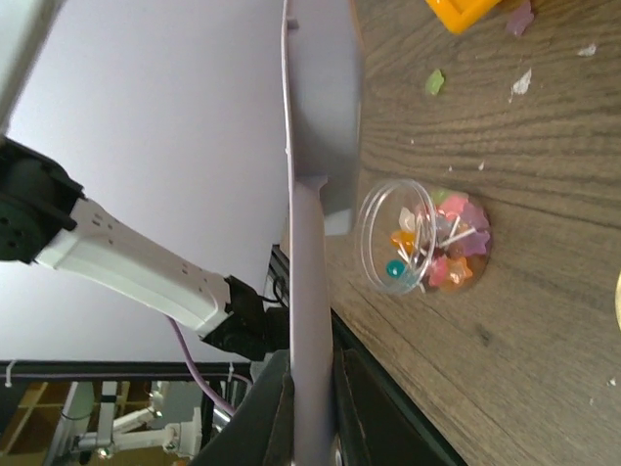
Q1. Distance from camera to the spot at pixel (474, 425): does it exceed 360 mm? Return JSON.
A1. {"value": false}

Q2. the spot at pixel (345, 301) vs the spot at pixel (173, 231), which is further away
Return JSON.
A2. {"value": "spot at pixel (173, 231)"}

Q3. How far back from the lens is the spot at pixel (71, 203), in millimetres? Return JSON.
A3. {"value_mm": 361}

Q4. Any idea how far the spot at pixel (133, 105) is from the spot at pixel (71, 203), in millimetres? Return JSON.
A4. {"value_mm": 382}

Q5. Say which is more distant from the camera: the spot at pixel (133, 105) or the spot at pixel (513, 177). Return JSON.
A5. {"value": "spot at pixel (133, 105)"}

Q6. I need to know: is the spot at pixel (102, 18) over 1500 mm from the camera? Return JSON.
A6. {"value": false}

